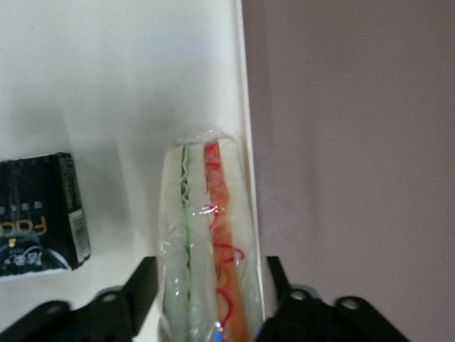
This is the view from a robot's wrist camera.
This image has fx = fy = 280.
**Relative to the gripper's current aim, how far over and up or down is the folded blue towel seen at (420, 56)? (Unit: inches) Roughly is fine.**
I can't answer that: there isn't a folded blue towel in the photo.

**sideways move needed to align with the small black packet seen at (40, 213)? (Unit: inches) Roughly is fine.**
Left 4 inches

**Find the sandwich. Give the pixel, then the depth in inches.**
(210, 235), 6 inches

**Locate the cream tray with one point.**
(107, 85)

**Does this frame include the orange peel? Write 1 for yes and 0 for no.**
0

